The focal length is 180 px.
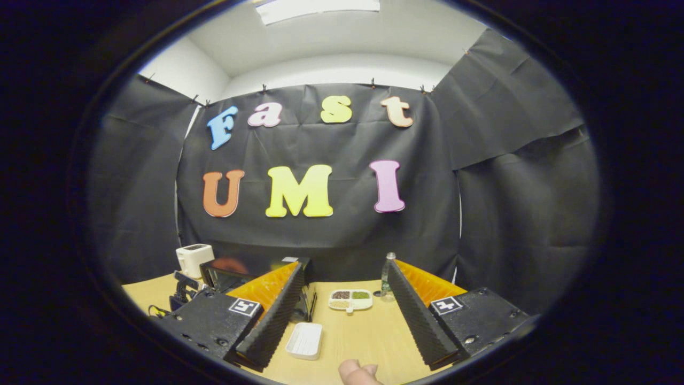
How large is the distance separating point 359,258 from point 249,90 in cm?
157.9

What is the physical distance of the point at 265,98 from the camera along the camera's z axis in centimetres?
95.0

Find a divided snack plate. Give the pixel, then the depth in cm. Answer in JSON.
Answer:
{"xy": [350, 299], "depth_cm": 53.3}

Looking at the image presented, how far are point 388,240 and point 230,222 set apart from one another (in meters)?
0.896

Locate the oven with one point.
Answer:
[230,271]

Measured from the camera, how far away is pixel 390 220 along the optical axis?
2.845 feet

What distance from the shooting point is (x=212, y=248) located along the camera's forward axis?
0.779 m

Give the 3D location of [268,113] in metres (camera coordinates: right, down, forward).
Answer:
(-0.494, -0.627, 0.935)

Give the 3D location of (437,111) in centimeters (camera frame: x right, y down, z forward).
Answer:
(66.5, -68.1, 93.8)

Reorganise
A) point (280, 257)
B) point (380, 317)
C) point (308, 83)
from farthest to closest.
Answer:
point (308, 83) → point (280, 257) → point (380, 317)

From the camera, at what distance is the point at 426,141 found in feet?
3.055

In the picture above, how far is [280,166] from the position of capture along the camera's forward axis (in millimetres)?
906

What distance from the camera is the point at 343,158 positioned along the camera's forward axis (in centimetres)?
92.4

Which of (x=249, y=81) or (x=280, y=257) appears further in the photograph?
(x=249, y=81)

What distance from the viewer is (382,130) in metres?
0.933

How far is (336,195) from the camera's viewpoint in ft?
2.915

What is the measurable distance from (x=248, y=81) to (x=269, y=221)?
140.9 centimetres

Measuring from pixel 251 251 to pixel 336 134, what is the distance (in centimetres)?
89.6
